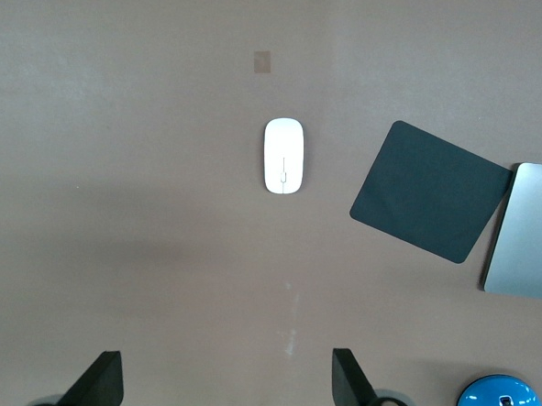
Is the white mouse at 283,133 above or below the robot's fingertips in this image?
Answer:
above
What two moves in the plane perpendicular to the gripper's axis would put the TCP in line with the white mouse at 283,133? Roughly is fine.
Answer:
2 in right and 6 in up
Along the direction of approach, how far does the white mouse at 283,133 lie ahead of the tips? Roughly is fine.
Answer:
15 in
